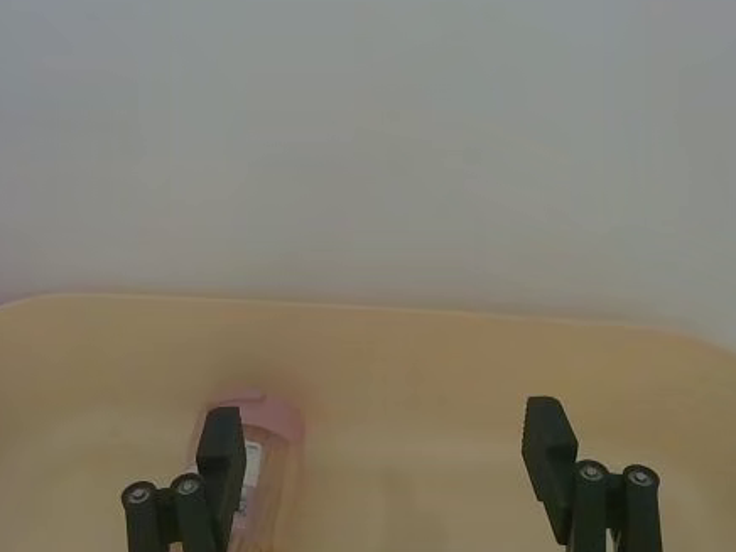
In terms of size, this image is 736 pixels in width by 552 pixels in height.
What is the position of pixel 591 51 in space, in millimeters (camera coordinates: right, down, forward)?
(81, -81, 243)

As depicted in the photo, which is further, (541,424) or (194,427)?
(194,427)

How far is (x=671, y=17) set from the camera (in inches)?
9.29

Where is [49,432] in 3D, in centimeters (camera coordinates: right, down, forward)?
(-15.5, 7.7, 31.6)

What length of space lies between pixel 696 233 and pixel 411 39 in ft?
0.493

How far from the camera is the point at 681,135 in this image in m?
0.262

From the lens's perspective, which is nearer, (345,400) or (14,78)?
(14,78)

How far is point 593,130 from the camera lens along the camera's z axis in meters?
0.262

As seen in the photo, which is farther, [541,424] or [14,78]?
[14,78]

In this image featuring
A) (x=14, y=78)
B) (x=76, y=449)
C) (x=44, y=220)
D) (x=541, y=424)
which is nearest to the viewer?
(x=541, y=424)

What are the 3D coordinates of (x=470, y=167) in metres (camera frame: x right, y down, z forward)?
(0.042, -0.044, 0.273)

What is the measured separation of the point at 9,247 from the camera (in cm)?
29.8

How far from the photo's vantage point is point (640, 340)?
284mm

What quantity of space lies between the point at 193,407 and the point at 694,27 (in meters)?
0.267

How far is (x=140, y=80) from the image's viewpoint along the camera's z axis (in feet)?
0.831

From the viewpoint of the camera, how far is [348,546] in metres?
0.277

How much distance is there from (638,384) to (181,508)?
224 millimetres

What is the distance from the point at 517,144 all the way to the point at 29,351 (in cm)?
23.5

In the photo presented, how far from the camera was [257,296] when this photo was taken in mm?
315

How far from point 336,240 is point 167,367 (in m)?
0.101

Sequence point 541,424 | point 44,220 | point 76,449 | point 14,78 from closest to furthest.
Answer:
point 541,424, point 14,78, point 44,220, point 76,449

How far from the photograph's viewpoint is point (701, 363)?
11.14 inches

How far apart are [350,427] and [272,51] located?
6.76 inches
